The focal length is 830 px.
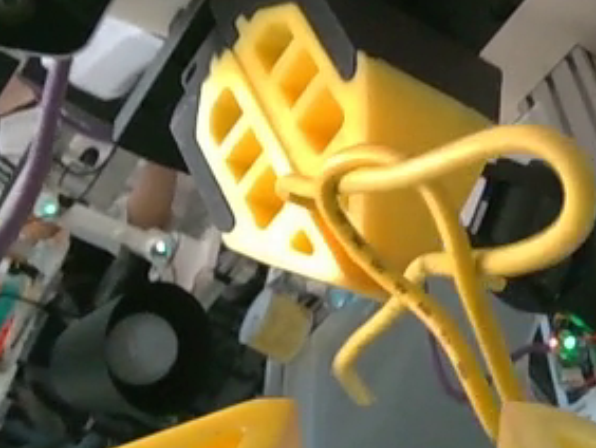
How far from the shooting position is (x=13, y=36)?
7.11 inches

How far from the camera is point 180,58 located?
198mm

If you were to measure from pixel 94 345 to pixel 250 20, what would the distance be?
67.4 cm

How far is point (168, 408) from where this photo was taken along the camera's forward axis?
827mm

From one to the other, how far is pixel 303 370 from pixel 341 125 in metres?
0.89

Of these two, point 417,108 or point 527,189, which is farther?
point 527,189

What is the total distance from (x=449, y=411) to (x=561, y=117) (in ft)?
0.94

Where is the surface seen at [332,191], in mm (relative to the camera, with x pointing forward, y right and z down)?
(148, 6, -6)

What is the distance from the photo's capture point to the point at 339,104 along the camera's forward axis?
15.4cm

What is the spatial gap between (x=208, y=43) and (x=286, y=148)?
0.144 ft

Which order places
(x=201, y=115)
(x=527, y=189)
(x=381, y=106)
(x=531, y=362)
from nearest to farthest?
(x=381, y=106) < (x=201, y=115) < (x=527, y=189) < (x=531, y=362)

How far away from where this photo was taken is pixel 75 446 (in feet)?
11.43

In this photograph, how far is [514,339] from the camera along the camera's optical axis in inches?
26.80

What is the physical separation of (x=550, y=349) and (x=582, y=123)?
9.14 inches

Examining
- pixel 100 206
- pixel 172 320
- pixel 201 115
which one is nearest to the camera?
pixel 201 115

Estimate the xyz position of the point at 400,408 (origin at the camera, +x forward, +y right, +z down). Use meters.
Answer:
(0.789, 0.097, 0.171)

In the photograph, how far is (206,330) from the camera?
0.87 m

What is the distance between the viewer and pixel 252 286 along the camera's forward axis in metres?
1.36

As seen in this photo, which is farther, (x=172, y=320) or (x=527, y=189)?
(x=172, y=320)

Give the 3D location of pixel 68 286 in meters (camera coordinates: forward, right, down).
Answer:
(3.654, -0.955, 0.253)

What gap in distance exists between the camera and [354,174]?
14.5cm

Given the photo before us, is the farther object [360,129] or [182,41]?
[182,41]

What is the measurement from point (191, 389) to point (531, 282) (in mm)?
437
